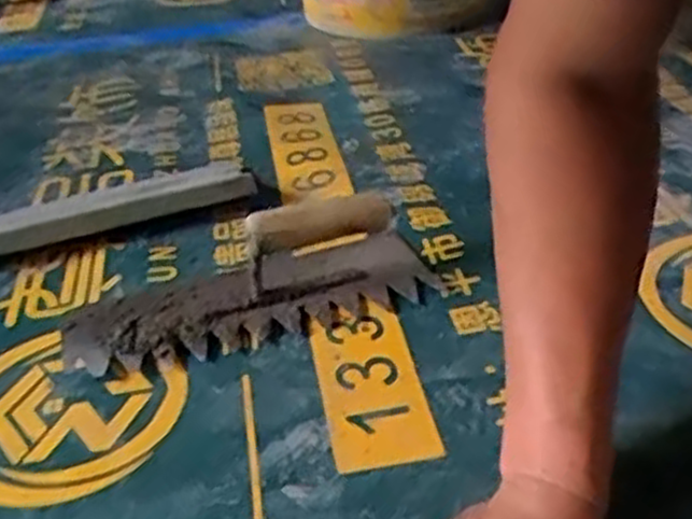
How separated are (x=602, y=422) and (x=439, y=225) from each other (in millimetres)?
326

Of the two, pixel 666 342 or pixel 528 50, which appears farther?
pixel 666 342

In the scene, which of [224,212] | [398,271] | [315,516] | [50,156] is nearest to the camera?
[315,516]

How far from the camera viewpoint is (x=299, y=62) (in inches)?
42.01

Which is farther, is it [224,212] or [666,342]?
[224,212]

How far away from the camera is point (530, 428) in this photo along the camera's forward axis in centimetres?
43.6

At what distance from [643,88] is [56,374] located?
421 mm

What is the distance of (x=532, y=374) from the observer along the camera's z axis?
436 millimetres

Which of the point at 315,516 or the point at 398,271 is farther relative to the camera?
the point at 398,271

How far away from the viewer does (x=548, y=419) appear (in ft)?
1.406

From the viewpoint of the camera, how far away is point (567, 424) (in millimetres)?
423

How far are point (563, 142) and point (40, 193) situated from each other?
0.569 meters

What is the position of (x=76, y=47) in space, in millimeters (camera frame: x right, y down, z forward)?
(-383, -301, 1210)

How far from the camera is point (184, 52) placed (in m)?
1.131

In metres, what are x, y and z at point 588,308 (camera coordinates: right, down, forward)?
(0.121, 0.025, 0.427)

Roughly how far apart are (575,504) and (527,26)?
0.764 feet

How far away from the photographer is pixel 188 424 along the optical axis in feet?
1.788

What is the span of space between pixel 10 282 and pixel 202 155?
255 mm

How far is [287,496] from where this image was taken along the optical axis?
48.7 cm

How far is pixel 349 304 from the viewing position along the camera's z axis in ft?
2.088

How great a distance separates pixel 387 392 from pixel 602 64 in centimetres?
25.3

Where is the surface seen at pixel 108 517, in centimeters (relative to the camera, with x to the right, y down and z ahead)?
(-13.7, 14.8, 48.8)

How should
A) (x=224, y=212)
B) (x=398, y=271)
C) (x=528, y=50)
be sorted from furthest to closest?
(x=224, y=212) > (x=398, y=271) > (x=528, y=50)
